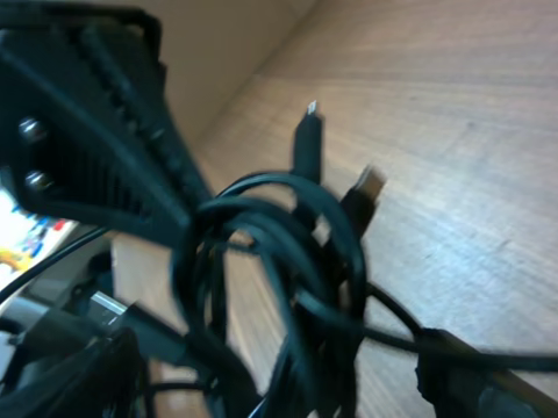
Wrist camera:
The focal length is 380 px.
Q: distance from camera to the point at <477, 258>? No need to be exact.
A: ~11 in
Q: does the camera sit more than 6.7 in from the point at <180, 189>
(Y/N)
A: N
Q: From the camera's viewpoint, is the point at <522, 108> closer in than the point at <155, 136>? (Y/N)
A: N
Q: Estimate the distance from the camera to the point at <480, 105>. No need to be exact.
A: ~14 in
